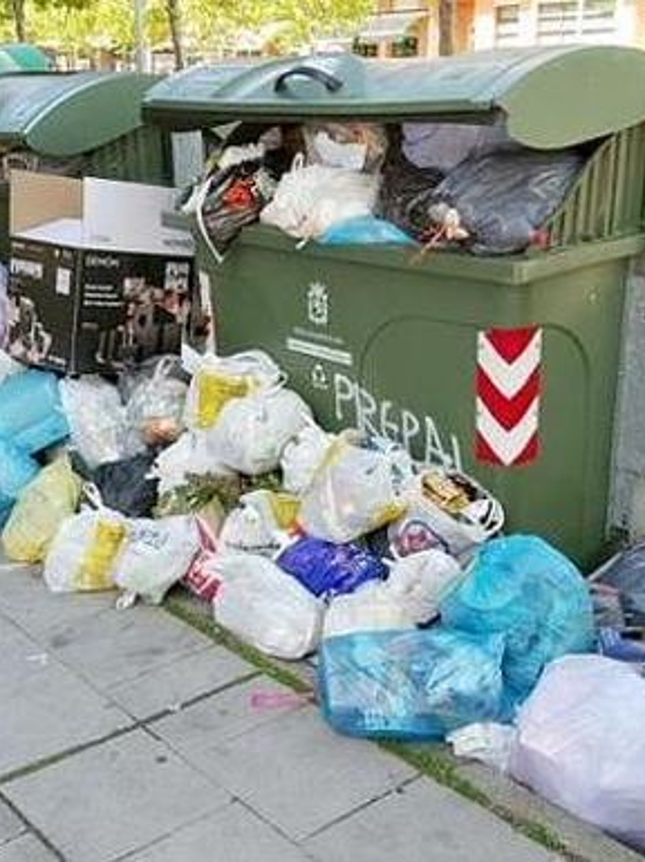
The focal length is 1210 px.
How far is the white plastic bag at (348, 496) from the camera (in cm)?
333.6
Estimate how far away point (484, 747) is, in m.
2.79
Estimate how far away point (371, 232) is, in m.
3.41
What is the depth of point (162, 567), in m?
3.61
